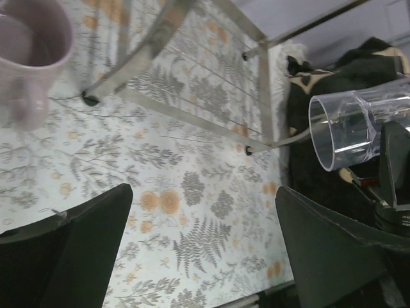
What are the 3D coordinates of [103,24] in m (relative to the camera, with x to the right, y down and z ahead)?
(-0.152, -0.196, 0.364)

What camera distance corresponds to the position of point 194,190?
17.90 inches

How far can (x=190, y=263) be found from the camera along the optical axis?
1.382 feet

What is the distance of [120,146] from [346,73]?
2.089ft

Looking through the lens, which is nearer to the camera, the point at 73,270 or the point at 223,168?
the point at 73,270

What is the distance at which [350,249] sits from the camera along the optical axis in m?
0.071

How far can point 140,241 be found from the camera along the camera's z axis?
0.357 m

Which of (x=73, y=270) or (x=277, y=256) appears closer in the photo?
(x=73, y=270)

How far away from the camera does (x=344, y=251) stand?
74 mm

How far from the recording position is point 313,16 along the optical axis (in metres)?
0.725

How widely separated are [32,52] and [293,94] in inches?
25.78

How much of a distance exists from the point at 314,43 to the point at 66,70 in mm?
808

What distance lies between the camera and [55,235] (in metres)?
0.076

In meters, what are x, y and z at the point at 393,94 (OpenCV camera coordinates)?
(0.178, -0.060, 0.234)

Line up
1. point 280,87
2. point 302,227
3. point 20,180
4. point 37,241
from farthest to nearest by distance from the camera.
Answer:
1. point 280,87
2. point 20,180
3. point 302,227
4. point 37,241

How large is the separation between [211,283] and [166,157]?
0.797ft

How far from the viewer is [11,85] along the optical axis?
8.94 inches
